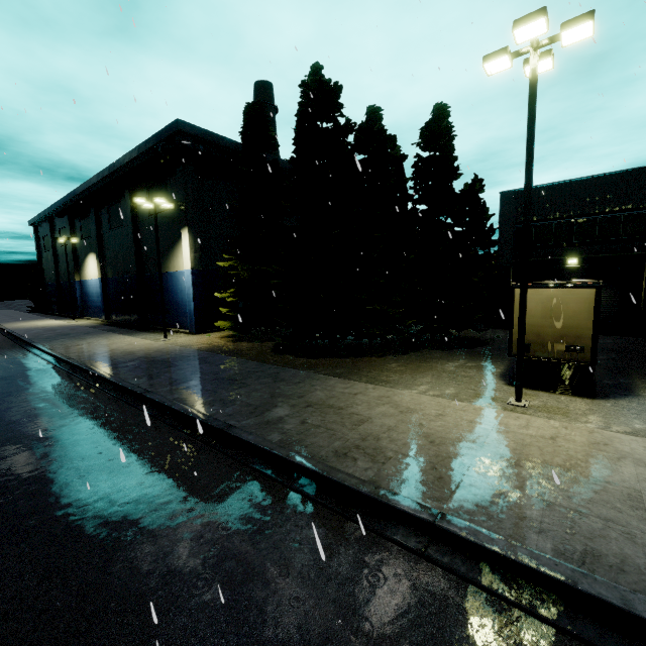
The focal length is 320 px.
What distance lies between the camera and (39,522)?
5438 mm

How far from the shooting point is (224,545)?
4.84 m

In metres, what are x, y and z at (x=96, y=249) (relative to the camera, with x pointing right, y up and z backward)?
(-26.53, 8.57, -37.81)

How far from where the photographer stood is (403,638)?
351 centimetres

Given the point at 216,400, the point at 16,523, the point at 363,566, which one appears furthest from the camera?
the point at 216,400

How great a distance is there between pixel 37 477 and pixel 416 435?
26.9 ft

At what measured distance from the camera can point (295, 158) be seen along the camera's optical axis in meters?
17.0

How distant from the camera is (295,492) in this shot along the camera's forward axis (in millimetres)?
6043

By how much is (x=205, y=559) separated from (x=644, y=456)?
8.33 metres

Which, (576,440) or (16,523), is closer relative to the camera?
(16,523)

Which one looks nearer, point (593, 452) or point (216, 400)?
point (593, 452)

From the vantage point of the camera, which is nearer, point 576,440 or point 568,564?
point 568,564

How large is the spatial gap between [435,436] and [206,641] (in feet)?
18.5

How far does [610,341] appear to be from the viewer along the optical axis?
61.9 ft

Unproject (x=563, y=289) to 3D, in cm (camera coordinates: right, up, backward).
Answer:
(752, 106, -1009)

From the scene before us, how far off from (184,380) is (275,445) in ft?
23.1

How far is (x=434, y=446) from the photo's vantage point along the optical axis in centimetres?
706

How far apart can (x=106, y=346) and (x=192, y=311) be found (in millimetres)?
6618

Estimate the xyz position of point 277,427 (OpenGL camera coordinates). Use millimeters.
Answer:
(-1170, -2661, -8227)

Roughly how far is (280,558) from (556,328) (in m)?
10.4

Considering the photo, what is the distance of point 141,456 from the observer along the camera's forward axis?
749cm

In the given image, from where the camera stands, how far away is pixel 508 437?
7379mm

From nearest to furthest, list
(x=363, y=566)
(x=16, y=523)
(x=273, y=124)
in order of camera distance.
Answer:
(x=363, y=566), (x=16, y=523), (x=273, y=124)
